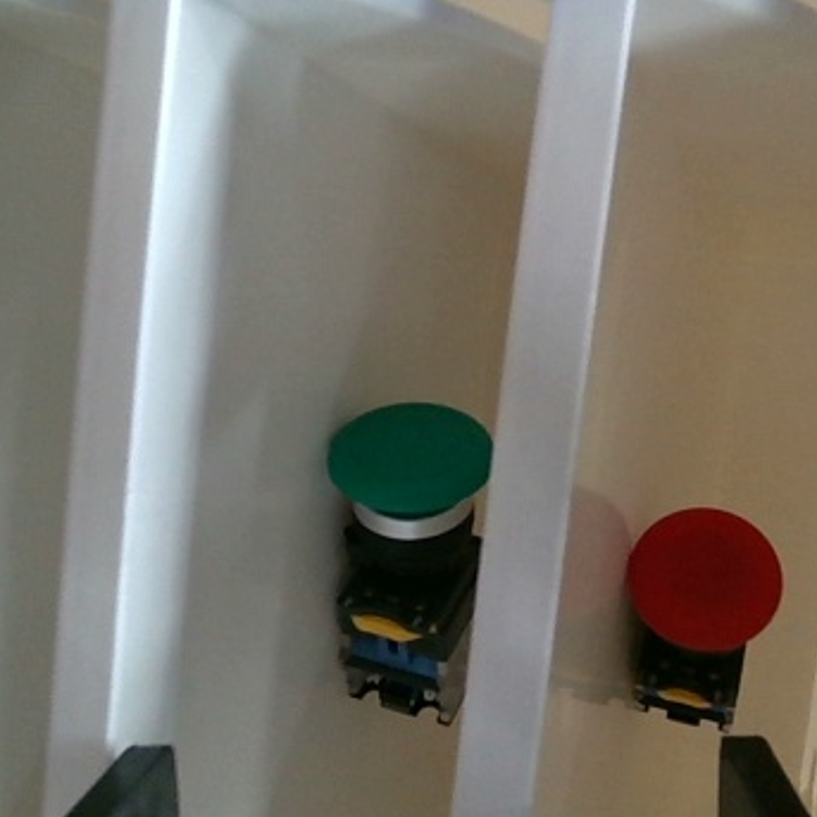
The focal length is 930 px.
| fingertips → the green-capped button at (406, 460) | 69 millimeters |
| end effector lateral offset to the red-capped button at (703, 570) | right 58 millimeters |
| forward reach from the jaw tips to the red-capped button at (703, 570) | 69 millimeters |
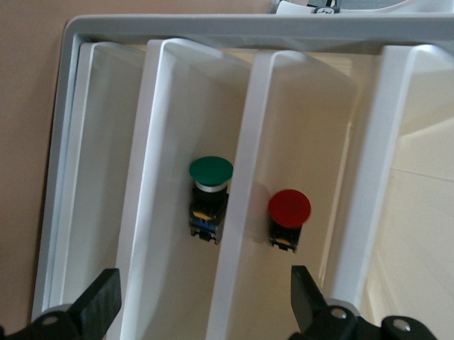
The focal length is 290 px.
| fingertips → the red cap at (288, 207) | 124 millimeters |
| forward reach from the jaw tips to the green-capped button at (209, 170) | 88 millimeters |
